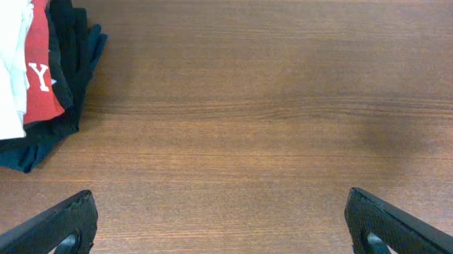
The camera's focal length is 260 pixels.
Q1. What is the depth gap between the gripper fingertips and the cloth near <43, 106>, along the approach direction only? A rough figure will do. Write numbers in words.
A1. Two hundred twenty-three millimetres.

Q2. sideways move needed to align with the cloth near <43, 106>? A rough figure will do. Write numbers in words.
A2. Two hundred twenty-nine millimetres to the left.

